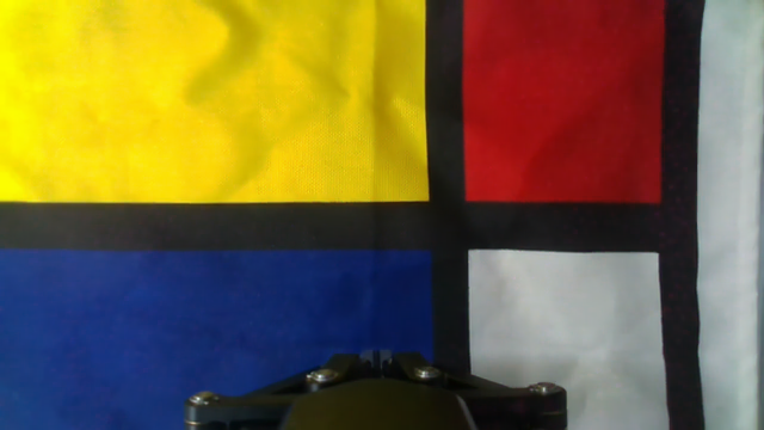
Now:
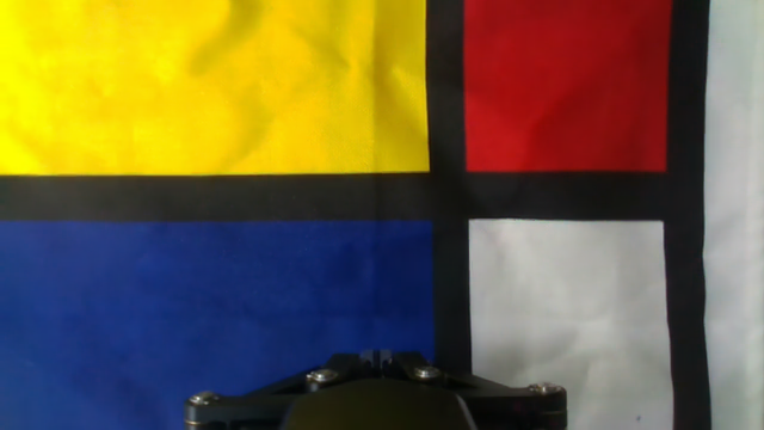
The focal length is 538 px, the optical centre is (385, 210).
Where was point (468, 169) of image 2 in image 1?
[467, 199]
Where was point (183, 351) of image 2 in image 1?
[176, 383]
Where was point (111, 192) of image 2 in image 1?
[104, 220]
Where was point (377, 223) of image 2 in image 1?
[376, 253]
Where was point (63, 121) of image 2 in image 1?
[56, 146]
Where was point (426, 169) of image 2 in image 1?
[426, 198]
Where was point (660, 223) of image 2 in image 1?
[656, 255]
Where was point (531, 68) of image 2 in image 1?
[530, 101]
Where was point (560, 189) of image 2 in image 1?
[558, 220]
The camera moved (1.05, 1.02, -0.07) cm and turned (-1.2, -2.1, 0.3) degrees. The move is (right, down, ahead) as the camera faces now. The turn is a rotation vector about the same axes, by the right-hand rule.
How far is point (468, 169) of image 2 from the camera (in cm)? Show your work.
Match in image 1: (467, 199)
Lens distortion: small
Corrected for the turn = (467, 199) rotated by (1.2, 2.1, -0.3) degrees = (487, 187)
Parallax in x = 487 - 468 = 19 px
Pixels from centre = 487 - 385 = 102 px
Depth = (focal length · move right - pixels from centre · move ahead) / parallax = (538 · 1.05 - 102 · (-0.07)) / 19 = (564.9 - (-7.14)) / 19 = 572.04 / 19 = 30.1 cm
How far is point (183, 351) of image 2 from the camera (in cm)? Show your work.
Match in image 1: (176, 383)
Lens distortion: small
Corrected for the turn = (176, 383) rotated by (1.2, 2.1, -0.3) degrees = (201, 369)
Parallax in x = 201 - 183 = 18 px
Pixels from centre = 201 - 385 = -184 px
Depth = (focal length · move right - pixels from centre · move ahead) / parallax = (538 · 1.05 - (-184) · (-0.07)) / 18 = (564.9 - 12.88) / 18 = 552.02 / 18 = 30.7 cm
